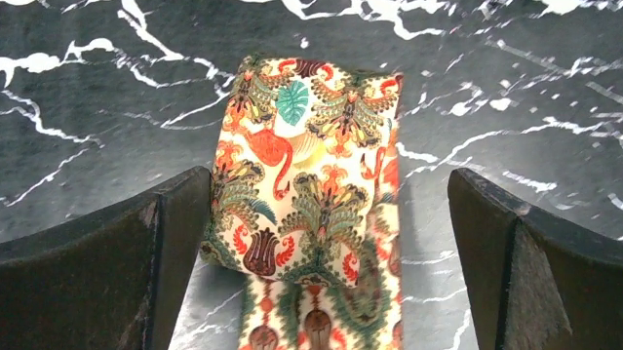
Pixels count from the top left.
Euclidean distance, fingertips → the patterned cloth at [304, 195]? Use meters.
roughly 0.013m
